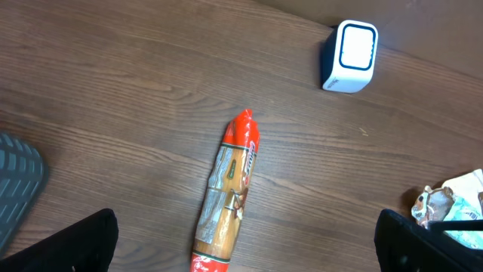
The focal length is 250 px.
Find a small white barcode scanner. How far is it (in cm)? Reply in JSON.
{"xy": [348, 56], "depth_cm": 47.7}
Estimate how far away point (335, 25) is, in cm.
56.5
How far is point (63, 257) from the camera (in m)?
0.066
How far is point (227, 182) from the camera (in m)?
0.402
